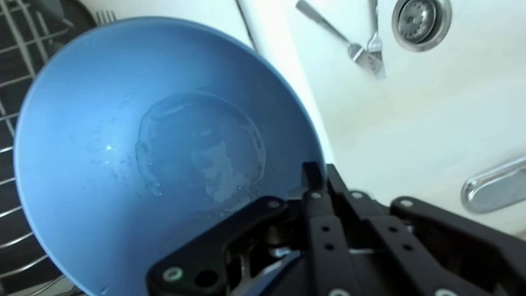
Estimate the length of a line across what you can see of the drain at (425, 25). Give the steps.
Physical size ≈ 10.6 cm
Endpoints: (392, 25), (450, 25)
Apparent size = 450 - 392 = 58 px
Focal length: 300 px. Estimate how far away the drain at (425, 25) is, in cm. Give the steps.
Depth = focal length × physical size / apparent size = 300 × 10.6 / 58 = 54.8 cm
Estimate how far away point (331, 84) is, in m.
0.572
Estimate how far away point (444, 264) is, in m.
0.106
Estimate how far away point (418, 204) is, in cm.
12.0
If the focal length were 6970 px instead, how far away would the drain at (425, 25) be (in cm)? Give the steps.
Depth = focal length × physical size / apparent size = 6970 × 10.6 / 58 = 1273.8 cm
